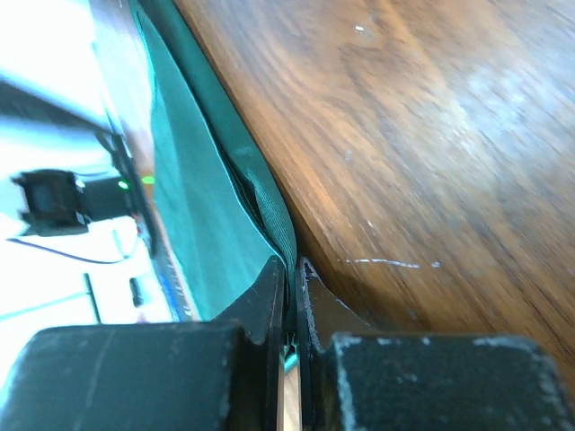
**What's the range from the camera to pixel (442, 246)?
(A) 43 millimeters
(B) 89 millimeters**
(B) 89 millimeters

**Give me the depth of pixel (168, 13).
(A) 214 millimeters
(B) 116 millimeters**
(A) 214 millimeters

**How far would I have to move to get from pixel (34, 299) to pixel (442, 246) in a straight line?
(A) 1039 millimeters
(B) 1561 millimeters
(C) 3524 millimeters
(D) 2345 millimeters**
(C) 3524 millimeters

